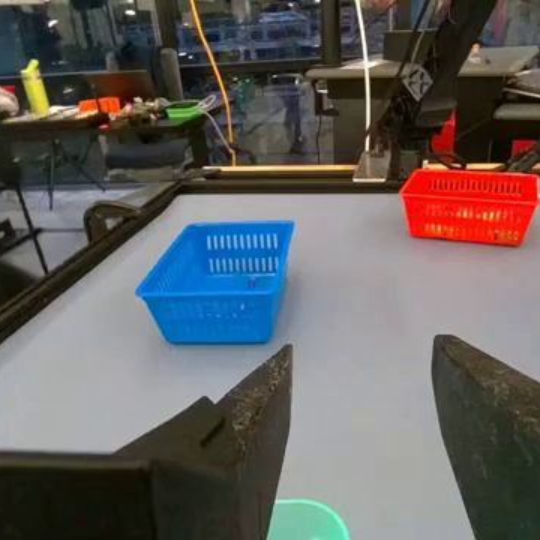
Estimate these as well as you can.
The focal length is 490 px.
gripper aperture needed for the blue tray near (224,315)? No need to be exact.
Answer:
12 cm
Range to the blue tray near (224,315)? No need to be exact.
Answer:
38 cm
